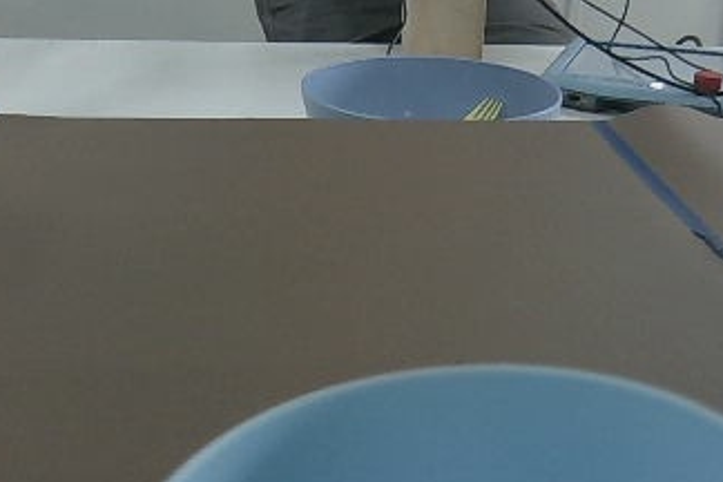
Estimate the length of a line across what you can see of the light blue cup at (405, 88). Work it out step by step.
Real size ≈ 19.7 cm
Edges: (302, 88), (556, 88)
Size in the image = 556 - 302 = 254 px
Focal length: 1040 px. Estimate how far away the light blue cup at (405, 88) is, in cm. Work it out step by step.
Depth = focal length × real size / size in the image = 1040 × 19.7 / 254 = 80.7 cm
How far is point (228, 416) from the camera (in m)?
0.354
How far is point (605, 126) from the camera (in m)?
0.677
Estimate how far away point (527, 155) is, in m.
0.622
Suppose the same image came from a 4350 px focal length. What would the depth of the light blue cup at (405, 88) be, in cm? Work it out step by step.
Depth = focal length × real size / size in the image = 4350 × 19.7 / 254 = 337.4 cm
